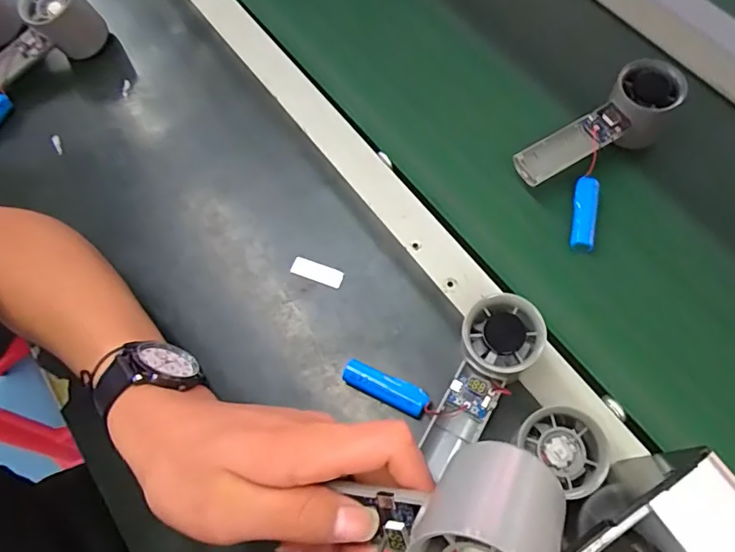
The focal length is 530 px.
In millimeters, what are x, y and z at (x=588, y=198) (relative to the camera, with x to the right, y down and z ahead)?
(193, -67, 449)

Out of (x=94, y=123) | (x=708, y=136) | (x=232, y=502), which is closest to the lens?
(x=232, y=502)

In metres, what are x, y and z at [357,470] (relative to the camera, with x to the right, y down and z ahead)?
(-0.004, 0.087, 0.235)

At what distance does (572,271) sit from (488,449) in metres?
0.255

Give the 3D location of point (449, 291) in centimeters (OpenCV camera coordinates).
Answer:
(6.9, 1.3, 43.7)

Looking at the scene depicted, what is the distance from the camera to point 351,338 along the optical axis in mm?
428

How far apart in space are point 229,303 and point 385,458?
0.847 feet

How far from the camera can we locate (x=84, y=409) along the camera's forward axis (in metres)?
0.433

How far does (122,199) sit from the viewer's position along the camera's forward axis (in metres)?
0.507

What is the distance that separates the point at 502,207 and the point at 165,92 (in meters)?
0.363

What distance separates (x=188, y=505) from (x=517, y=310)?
245mm

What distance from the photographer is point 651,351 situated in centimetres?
41.9

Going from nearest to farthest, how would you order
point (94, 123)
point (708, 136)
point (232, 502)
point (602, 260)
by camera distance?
point (232, 502) → point (602, 260) → point (708, 136) → point (94, 123)

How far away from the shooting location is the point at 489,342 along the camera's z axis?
35.8cm

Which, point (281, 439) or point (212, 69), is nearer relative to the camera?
point (281, 439)

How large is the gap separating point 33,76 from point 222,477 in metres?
0.510

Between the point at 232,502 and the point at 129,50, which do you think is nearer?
the point at 232,502

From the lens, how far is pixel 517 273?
0.454 m

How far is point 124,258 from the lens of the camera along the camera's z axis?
477 millimetres

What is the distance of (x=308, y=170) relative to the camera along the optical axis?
1.603 feet

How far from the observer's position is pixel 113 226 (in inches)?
19.47

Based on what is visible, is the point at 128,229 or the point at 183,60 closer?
the point at 128,229

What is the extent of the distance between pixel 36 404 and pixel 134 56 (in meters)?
0.955
